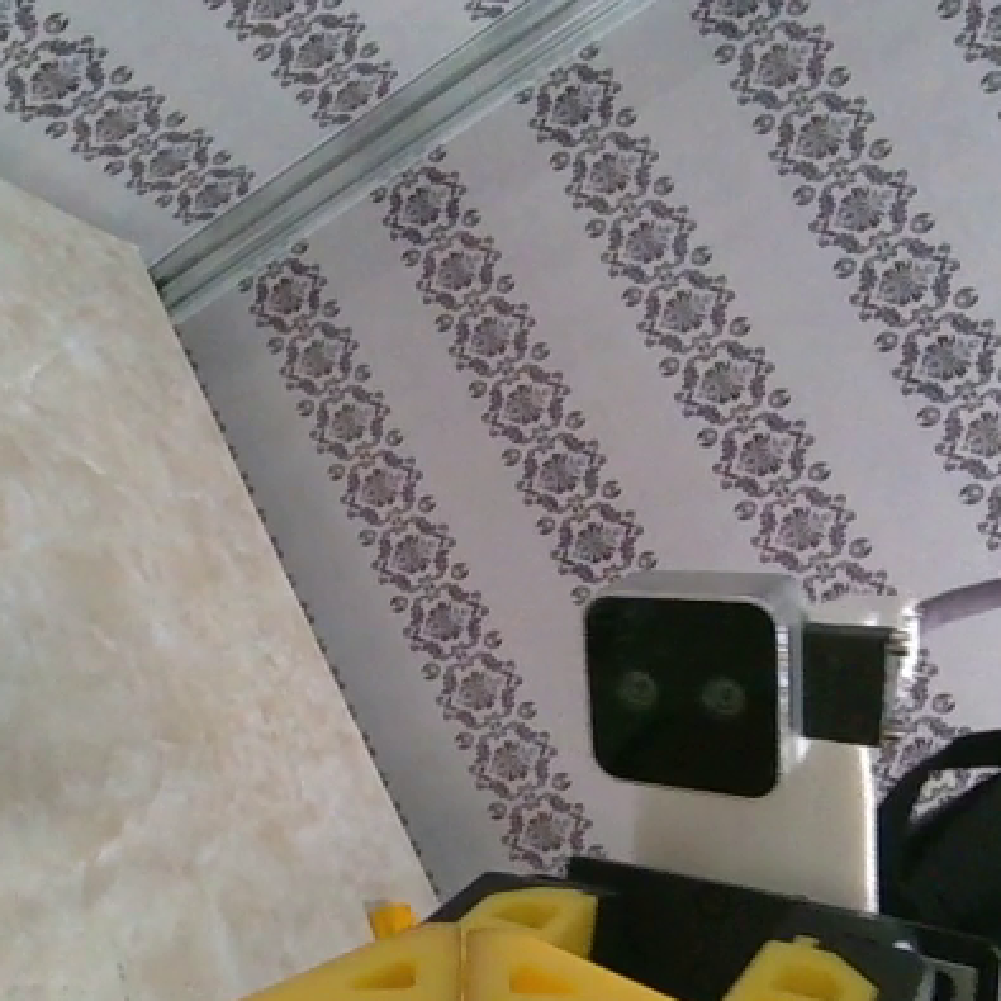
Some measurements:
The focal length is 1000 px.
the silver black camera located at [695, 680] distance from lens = 19.4 cm
